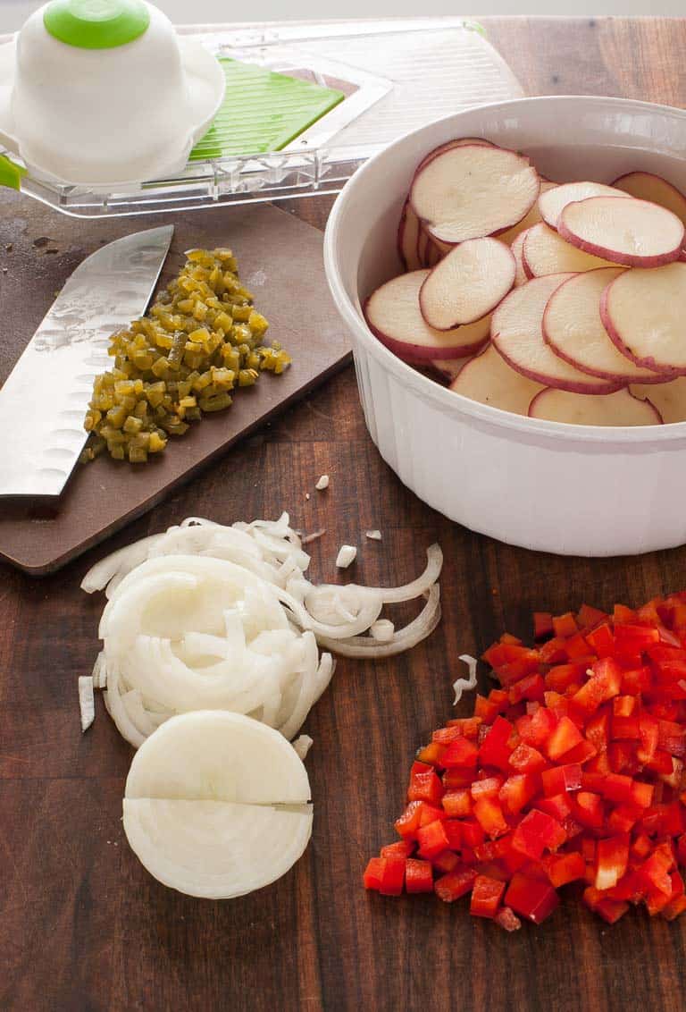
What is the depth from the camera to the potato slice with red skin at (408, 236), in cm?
137.5
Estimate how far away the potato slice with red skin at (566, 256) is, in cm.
130.9
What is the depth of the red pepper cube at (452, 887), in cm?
122.5
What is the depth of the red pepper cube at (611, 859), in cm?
121.6
